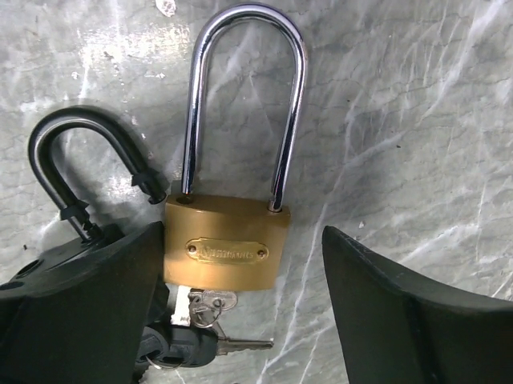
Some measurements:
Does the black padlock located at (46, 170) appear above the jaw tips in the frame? yes
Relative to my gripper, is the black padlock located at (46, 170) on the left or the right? left
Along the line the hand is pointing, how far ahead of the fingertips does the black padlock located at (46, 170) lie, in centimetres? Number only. 0.6
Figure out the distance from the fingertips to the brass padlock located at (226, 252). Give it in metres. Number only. 0.013
